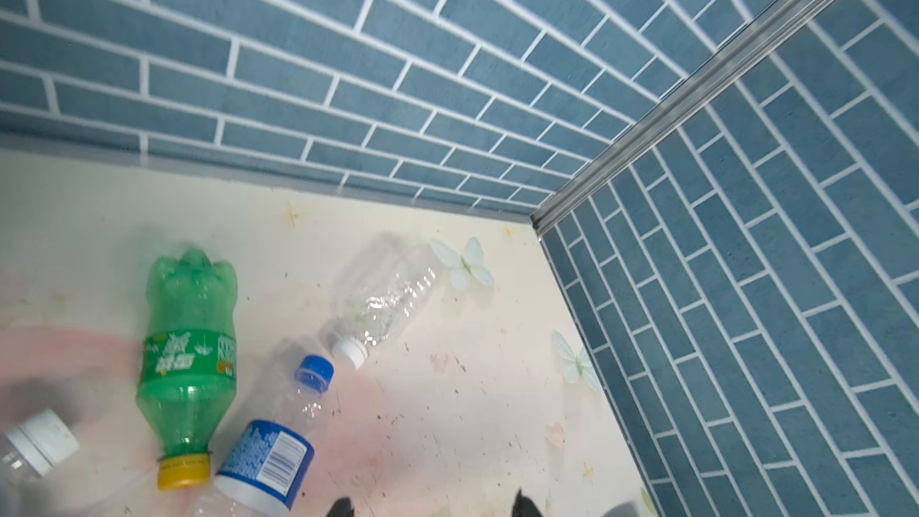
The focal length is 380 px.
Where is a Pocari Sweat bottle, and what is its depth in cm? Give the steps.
Location: (250, 495)
Edges: (233, 449), (301, 484)
Span in pixels = sqrt((301 - 233)^2 + (484 - 449)^2) = 76 px
True span ≈ 5.4 cm
Distance = focal length * true span / span in pixels = 380 * 5.4 / 76 = 27.0 cm
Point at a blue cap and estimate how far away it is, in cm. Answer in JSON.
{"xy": [315, 367], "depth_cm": 33.5}
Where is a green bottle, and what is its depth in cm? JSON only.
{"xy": [186, 388], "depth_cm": 25.9}
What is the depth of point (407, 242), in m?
0.521
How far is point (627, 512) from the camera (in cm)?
52.9
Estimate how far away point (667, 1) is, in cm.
42.6
